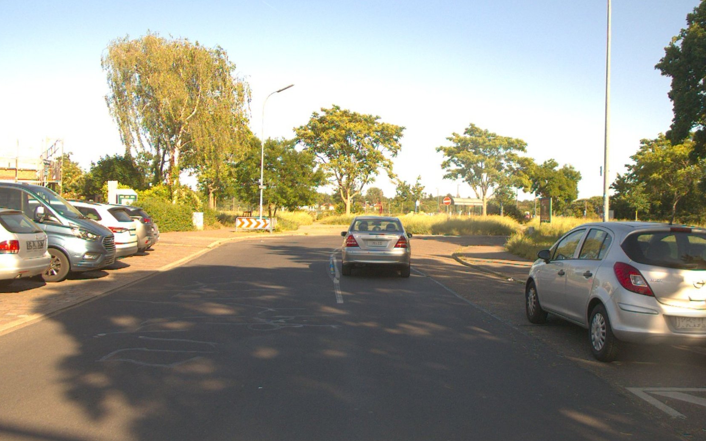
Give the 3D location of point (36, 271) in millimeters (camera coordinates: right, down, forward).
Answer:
(-5671, 875, 12470)

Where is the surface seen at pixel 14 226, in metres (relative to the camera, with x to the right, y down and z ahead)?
(-5.94, 0.09, 12.22)

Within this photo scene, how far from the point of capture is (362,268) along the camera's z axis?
1644 cm

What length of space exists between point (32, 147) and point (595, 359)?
3263 cm

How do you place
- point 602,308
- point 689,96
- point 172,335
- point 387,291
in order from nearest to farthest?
point 602,308, point 172,335, point 387,291, point 689,96

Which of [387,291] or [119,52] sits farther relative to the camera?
[119,52]

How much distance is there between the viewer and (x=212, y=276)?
648 inches

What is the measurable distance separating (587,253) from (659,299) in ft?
4.32

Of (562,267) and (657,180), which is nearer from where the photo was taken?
(562,267)

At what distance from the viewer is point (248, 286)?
14129mm

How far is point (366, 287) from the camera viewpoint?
14.2 meters

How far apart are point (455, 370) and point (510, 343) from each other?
179cm

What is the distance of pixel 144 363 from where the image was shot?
6863 mm

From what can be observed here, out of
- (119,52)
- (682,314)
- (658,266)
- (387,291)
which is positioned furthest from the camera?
(119,52)

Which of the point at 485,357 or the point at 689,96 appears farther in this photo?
the point at 689,96

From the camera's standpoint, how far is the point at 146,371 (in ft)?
21.5

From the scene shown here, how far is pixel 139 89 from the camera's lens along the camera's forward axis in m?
46.9

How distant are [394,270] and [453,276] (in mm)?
1872

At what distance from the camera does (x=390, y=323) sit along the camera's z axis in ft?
31.7

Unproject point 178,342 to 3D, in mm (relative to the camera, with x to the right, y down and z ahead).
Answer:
(-2025, 1349, 8043)

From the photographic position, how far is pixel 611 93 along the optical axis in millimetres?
18419

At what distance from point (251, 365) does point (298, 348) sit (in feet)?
3.18

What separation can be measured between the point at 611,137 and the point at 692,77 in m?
18.9
